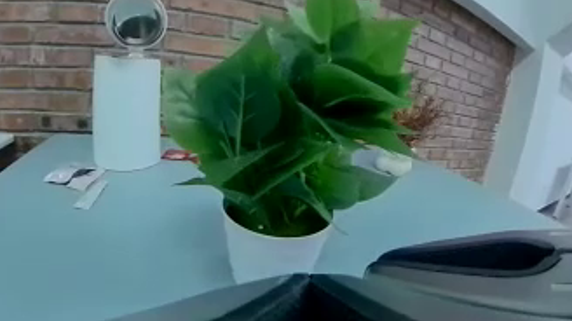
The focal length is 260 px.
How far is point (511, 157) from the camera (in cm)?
130.6
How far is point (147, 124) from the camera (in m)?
0.461
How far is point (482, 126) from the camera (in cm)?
130.9
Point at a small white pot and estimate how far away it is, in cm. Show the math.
Location: (258, 257)
Endpoints: (228, 246), (316, 258)
Size in the image = √((316 - 228)² + (258 - 246)²) = 89 px
True size ≈ 7.8 cm
Depth = focal length × true size / size in the image = 260 × 7.8 / 89 = 22.8 cm
